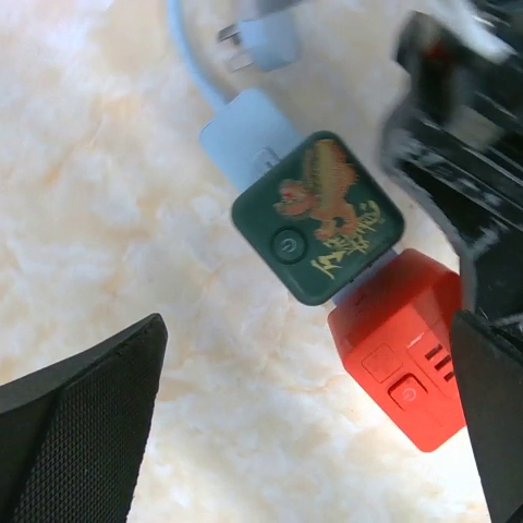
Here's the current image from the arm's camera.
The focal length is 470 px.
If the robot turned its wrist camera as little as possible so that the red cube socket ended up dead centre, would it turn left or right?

Right.

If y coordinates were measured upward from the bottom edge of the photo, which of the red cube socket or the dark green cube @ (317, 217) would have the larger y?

The dark green cube.

